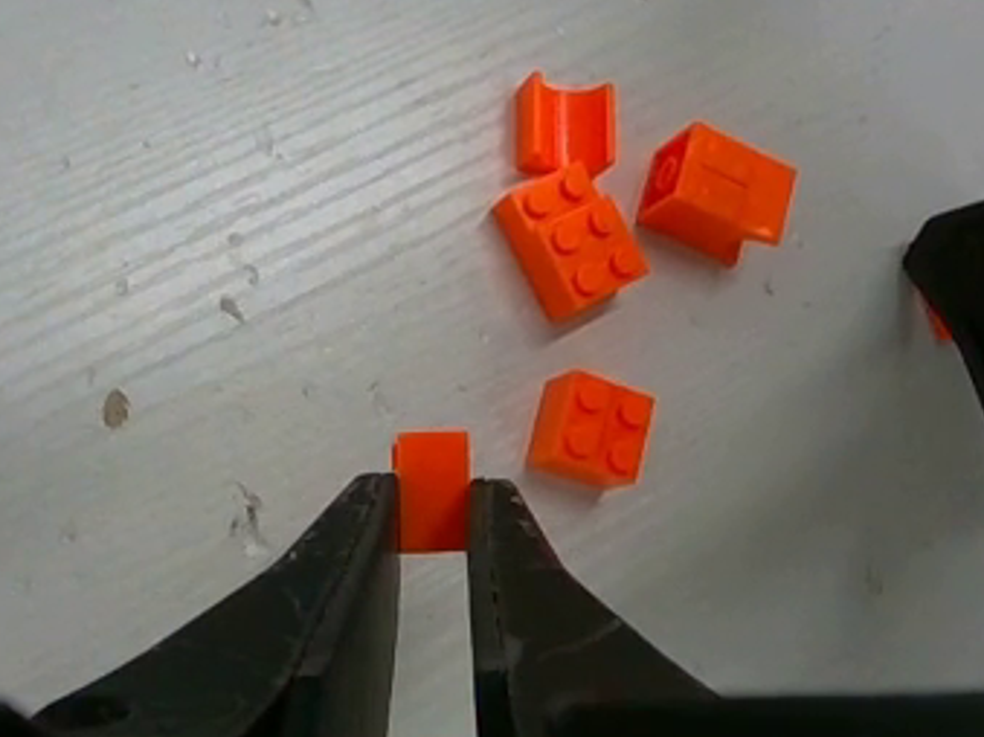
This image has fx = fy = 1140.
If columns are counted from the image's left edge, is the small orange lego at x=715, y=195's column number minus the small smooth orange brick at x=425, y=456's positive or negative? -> positive
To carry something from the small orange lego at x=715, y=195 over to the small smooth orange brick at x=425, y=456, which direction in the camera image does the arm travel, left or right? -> left
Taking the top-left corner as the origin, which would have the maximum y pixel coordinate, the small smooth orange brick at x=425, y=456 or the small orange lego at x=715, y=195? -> the small smooth orange brick
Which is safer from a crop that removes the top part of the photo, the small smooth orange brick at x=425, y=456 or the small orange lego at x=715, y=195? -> the small smooth orange brick
